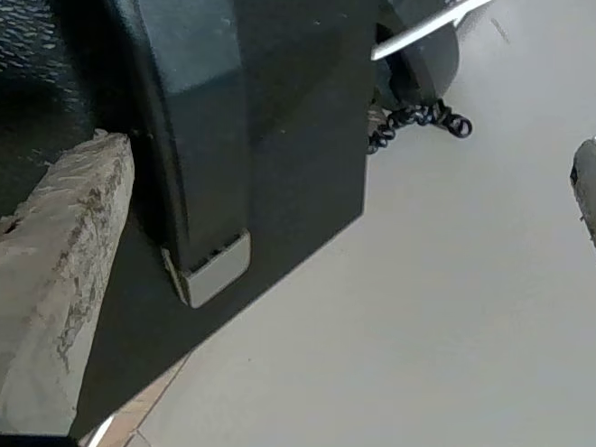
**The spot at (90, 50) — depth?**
Its depth is about 5.1 in.

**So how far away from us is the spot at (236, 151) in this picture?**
I'd say 6.4 in.

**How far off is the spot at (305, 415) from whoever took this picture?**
18.6 in from the camera.

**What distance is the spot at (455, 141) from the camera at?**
About 18.6 in from the camera.

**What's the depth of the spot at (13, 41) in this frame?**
It's 4.6 in away.

